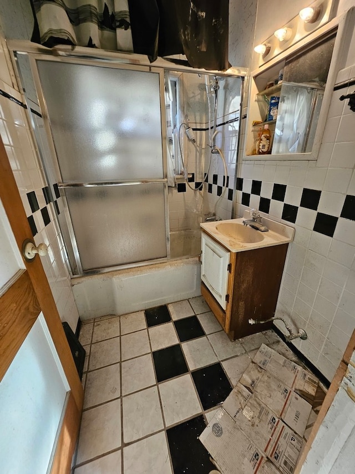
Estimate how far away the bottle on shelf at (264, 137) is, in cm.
138.7
